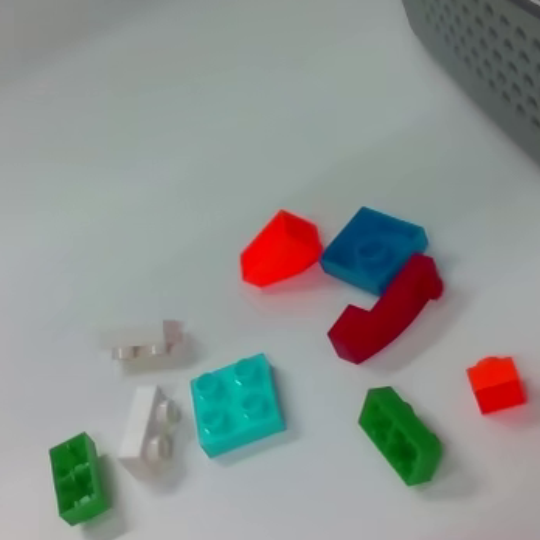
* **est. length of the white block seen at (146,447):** 33 millimeters
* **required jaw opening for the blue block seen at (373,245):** 34 millimeters
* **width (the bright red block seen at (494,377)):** 16 millimeters
